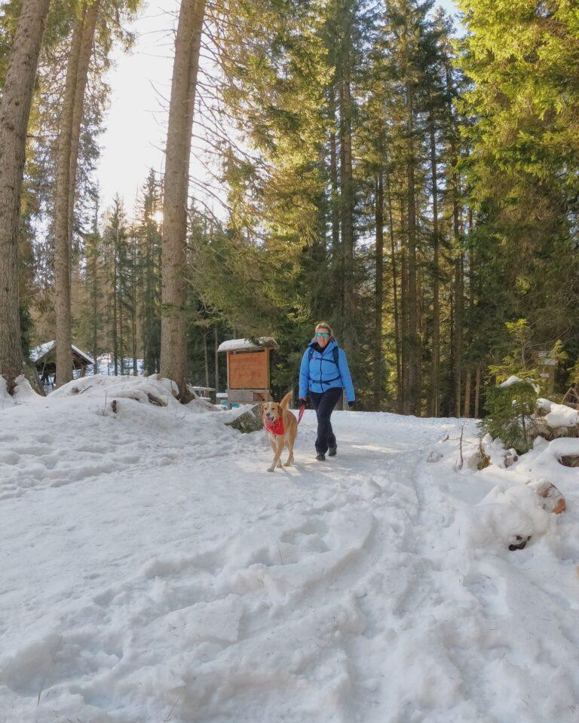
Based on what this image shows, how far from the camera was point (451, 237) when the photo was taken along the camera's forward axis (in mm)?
21266

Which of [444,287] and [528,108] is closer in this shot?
[528,108]

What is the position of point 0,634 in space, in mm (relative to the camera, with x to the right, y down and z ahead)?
(-1274, 1204, 1946)

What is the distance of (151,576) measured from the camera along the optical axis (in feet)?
8.44

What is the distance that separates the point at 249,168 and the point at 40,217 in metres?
11.6

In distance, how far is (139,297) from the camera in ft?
138

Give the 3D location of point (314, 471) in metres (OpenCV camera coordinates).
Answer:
(0.31, 1.40, 5.61)

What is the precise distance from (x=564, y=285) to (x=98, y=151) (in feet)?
57.4

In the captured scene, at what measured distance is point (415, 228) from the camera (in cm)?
1903

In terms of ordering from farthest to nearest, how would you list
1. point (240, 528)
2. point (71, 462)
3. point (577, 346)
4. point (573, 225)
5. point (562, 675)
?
point (577, 346)
point (573, 225)
point (71, 462)
point (240, 528)
point (562, 675)

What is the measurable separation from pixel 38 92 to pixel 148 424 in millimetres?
11012

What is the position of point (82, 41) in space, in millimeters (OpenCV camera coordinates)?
(-5855, -9055, 12500)

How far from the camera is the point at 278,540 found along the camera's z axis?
9.86ft

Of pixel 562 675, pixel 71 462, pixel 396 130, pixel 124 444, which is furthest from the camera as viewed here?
pixel 396 130

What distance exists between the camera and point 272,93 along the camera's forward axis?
924cm

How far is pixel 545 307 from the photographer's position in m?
9.75

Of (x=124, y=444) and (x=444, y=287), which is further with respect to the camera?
(x=444, y=287)

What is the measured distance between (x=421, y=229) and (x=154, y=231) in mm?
23241

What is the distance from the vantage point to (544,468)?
13.2 feet

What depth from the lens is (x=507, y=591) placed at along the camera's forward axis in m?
2.39

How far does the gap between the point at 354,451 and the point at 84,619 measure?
18.6 ft

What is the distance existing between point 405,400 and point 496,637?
18.4 metres
